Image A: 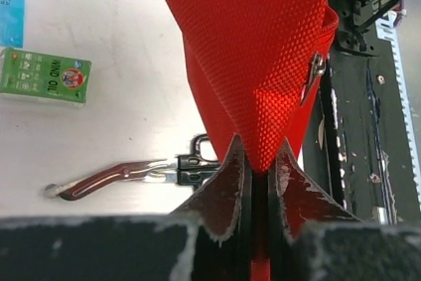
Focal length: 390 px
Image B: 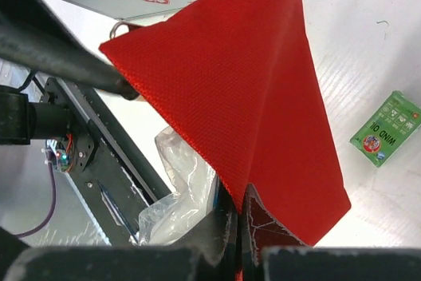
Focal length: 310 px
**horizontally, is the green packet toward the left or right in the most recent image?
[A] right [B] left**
A

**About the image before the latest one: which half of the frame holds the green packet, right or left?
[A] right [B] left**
B

